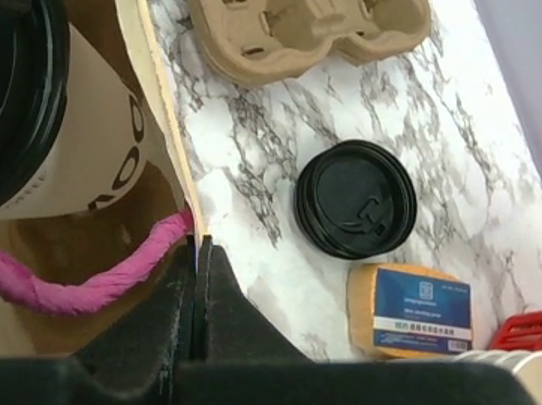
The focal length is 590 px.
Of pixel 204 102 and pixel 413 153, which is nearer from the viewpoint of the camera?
pixel 204 102

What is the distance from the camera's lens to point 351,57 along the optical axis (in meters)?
0.480

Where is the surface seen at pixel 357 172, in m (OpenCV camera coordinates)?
(0.068, -0.024, 0.479)

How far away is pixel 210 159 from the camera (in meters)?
0.454

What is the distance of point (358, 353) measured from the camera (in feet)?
1.596

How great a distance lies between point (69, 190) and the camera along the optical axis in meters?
0.199

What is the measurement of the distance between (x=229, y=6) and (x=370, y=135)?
17.2 cm

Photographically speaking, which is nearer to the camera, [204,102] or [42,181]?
[42,181]

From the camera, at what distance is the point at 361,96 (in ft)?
1.765

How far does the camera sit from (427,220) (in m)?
0.550

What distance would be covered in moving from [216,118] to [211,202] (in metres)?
0.068

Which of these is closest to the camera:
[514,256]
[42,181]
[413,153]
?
[42,181]

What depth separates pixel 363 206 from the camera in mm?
474

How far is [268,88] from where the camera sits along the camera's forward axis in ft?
1.612

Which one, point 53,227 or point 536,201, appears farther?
point 536,201

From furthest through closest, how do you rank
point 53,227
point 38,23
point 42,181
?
point 53,227
point 42,181
point 38,23

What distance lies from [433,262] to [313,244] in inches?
5.07

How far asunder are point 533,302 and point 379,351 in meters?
0.219

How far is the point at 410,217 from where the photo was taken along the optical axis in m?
0.475

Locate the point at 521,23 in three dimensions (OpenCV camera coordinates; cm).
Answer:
(25.5, -18.4, 61.2)

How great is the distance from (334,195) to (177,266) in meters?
0.349

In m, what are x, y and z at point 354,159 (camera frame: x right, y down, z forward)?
(0.066, -0.035, 0.482)

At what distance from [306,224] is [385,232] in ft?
0.225
